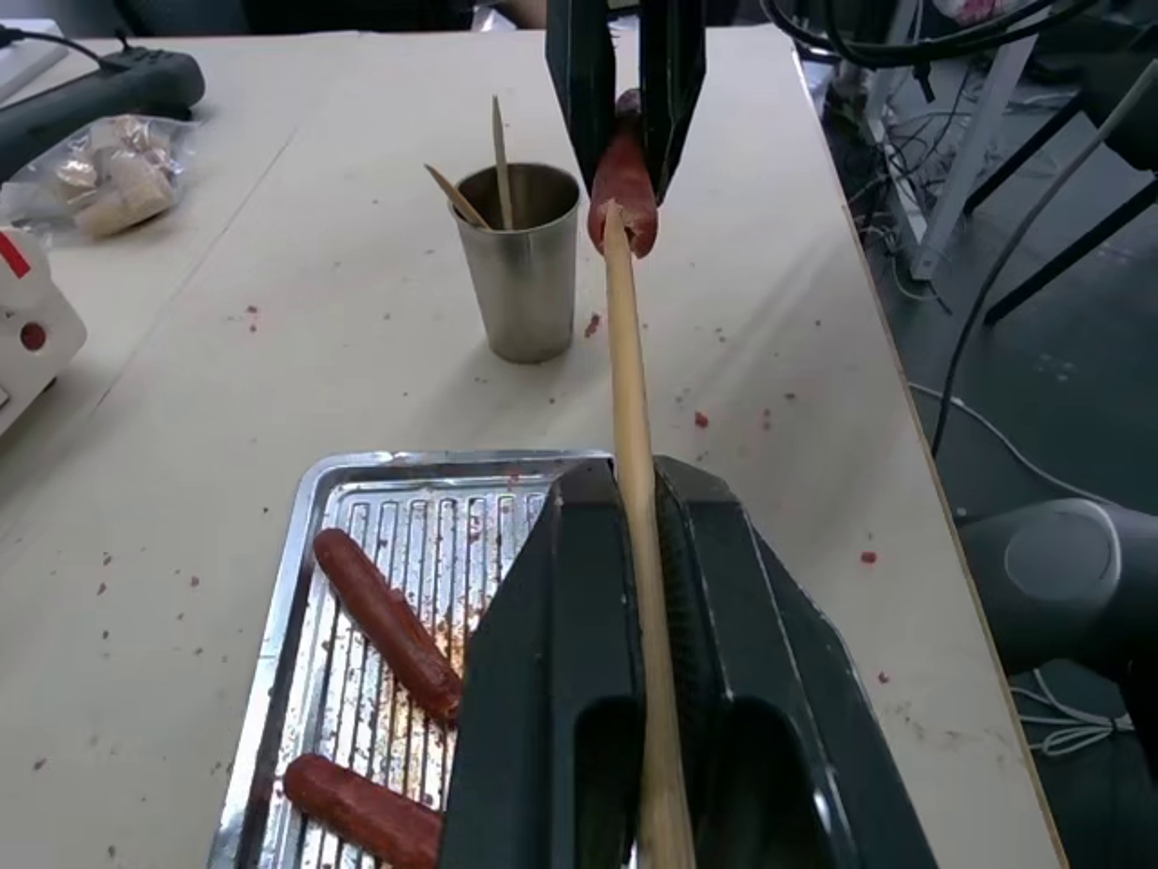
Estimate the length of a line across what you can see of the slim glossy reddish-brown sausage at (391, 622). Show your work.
True span ≈ 1.7 cm
Edges: (370, 639), (410, 609)
Span in pixels = √((410 − 370)² + (639 − 609)²) = 50 px
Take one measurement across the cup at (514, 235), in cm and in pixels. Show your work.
True span ≈ 9.3 cm
Edges: (514, 163), (514, 361)
Span in pixels = 361 − 163 = 198 px
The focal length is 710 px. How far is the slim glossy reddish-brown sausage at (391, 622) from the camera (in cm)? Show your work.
Distance = focal length × true span ÷ span in pixels = 710 × 1.7 ÷ 50 = 24.1 cm
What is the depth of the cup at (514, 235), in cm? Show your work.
Distance = focal length × true span ÷ span in pixels = 710 × 9.3 ÷ 198 = 33.3 cm
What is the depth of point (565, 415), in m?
0.333
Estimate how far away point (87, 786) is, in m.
0.231
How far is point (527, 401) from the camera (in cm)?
34.2
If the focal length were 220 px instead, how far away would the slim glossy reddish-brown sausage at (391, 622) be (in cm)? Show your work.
Distance = focal length × true span ÷ span in pixels = 220 × 1.7 ÷ 50 = 7.5 cm
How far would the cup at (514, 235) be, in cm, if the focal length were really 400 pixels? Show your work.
Distance = focal length × true span ÷ span in pixels = 400 × 9.3 ÷ 198 = 18.8 cm
